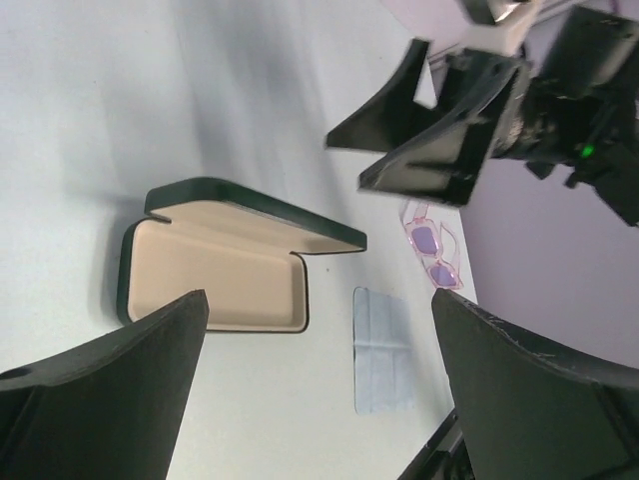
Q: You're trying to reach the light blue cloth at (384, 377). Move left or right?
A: right
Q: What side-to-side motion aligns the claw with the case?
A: Roughly 0.074 m to the left.
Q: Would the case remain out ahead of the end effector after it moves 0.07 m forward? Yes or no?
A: yes
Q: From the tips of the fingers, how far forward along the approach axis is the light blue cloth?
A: 0.088 m or so.
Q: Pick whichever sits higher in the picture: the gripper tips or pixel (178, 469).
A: The gripper tips are higher in the picture.
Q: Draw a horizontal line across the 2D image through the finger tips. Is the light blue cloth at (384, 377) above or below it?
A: The light blue cloth at (384, 377) appears below the finger tips in the 2D image.
